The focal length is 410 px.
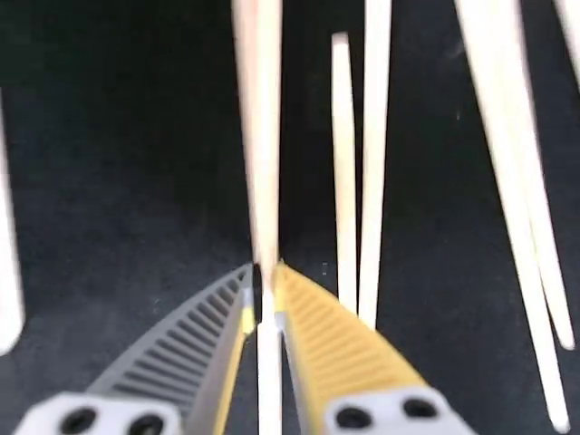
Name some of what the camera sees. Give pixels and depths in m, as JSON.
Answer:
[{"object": "chopstick", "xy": [264, 136], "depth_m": 0.118}]

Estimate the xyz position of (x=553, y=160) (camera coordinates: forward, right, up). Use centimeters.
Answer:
(12.1, 7.8, 1.7)

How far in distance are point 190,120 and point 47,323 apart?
0.096 m

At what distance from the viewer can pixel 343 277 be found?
0.460ft

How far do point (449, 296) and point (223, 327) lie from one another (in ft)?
0.274

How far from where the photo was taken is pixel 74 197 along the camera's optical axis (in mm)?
128

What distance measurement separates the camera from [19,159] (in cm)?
12.3

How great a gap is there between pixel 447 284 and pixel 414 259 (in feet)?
0.051

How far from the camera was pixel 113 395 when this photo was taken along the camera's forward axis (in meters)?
0.077

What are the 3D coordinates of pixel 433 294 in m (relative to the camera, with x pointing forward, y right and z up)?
(0.142, 0.050, -0.026)

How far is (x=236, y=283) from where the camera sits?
0.381 ft

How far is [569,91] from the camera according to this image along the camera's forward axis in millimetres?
112

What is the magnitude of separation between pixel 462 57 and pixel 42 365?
0.181 metres

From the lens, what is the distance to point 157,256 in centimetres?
13.7

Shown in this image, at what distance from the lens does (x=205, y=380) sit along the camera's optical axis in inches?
3.29
